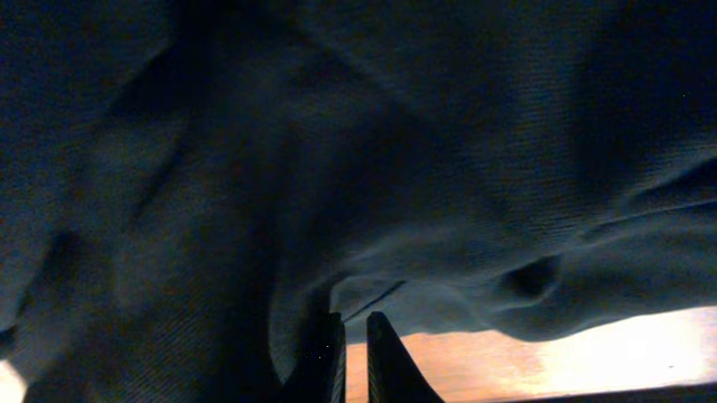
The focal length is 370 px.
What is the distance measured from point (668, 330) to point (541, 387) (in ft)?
0.393

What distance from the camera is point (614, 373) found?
0.285 m

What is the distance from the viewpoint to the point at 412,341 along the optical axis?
0.706 feet

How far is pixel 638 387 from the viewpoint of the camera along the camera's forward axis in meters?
0.320

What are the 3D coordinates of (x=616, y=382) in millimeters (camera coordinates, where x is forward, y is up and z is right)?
(304, -152, 217)

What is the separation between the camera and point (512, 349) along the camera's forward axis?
234 millimetres

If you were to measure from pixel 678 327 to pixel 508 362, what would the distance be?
10.2 cm

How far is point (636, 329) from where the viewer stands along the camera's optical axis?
219 millimetres

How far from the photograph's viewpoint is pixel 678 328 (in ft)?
0.721

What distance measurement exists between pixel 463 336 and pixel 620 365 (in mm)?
150

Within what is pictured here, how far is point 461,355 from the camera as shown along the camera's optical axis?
237mm

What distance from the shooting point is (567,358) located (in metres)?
0.252

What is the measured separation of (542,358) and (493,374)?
3.9cm

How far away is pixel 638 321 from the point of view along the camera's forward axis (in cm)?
20.9

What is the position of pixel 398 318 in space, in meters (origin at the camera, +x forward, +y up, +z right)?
(0.149, -0.047, 0.016)

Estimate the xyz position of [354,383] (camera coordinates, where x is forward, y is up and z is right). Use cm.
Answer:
(25.8, -12.9, -0.4)
